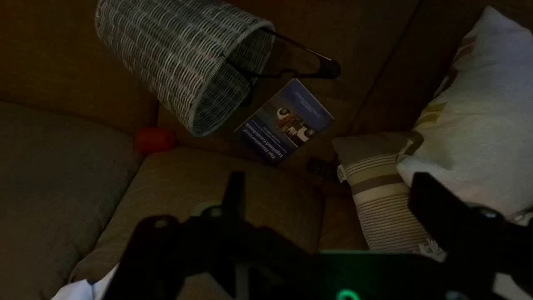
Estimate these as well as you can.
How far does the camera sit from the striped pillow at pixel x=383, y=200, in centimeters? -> 70.7 centimeters
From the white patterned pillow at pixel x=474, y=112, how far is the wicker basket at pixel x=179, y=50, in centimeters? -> 54.6 centimeters
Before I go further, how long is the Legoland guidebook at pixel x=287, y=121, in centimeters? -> 23.0 centimeters
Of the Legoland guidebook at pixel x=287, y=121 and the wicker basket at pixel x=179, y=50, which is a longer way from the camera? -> the Legoland guidebook
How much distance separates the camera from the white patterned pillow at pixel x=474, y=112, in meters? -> 0.554 meters
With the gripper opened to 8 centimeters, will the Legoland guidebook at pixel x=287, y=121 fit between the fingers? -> no
